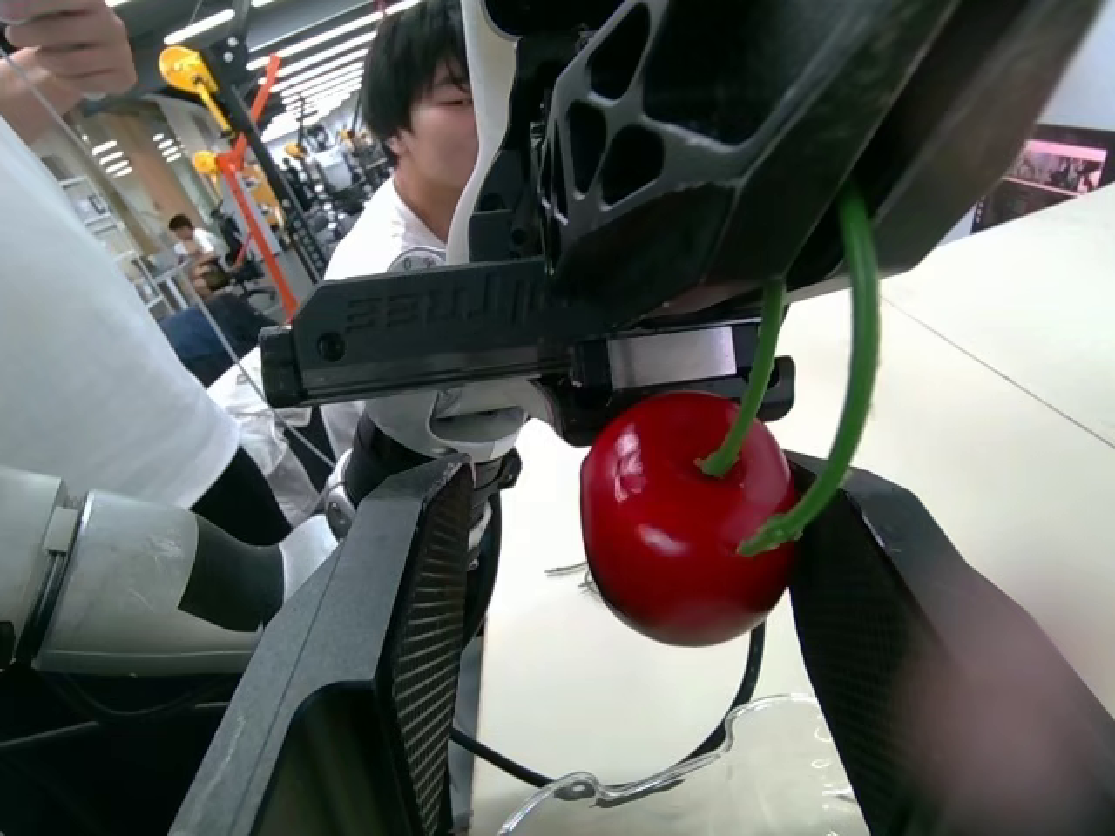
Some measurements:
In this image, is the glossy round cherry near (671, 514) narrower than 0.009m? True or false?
False
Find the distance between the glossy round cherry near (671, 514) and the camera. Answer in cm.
Somewhere near 7.8cm.
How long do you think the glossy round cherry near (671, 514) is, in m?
Looks like 0.031m.
